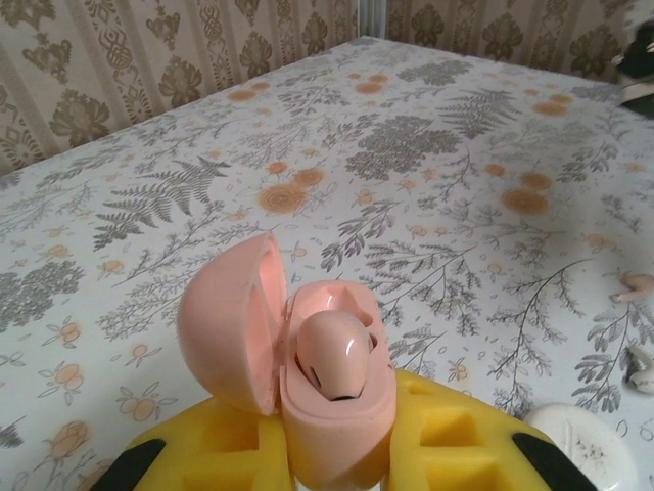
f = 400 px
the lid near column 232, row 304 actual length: 30 millimetres
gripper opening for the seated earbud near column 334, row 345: 12 millimetres
